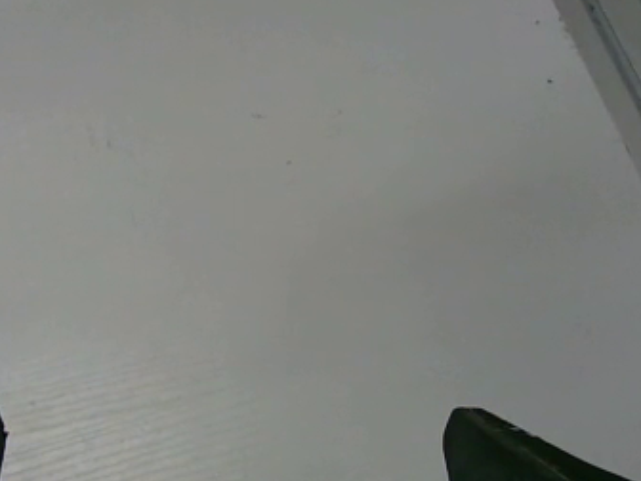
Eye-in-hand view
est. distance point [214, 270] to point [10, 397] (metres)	0.127
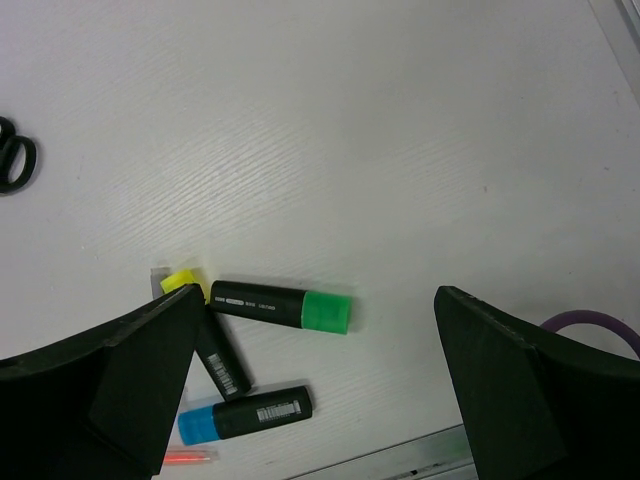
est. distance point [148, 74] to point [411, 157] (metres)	0.213
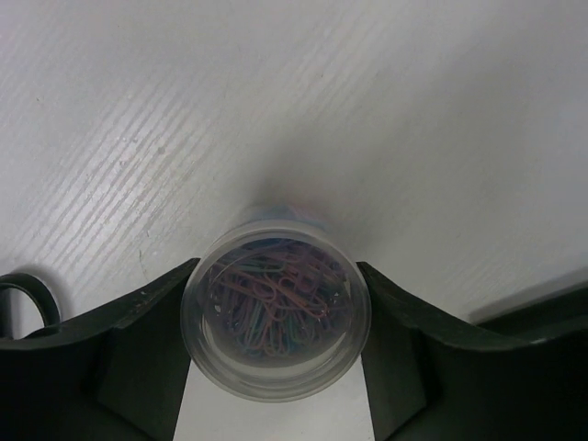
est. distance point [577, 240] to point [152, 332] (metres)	0.177
